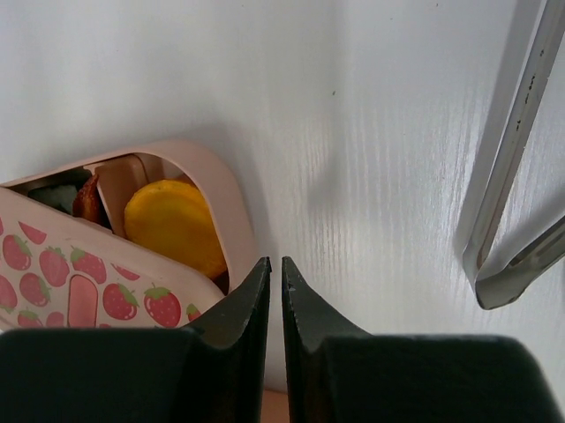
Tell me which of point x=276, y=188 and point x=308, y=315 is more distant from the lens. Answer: Point x=276, y=188
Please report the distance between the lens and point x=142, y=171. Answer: Approx. 20.6 centimeters
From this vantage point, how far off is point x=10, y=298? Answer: Approx. 21.3 centimeters
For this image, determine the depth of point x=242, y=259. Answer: Approx. 18.6 centimeters
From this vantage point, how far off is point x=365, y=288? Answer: Approx. 20.2 centimeters
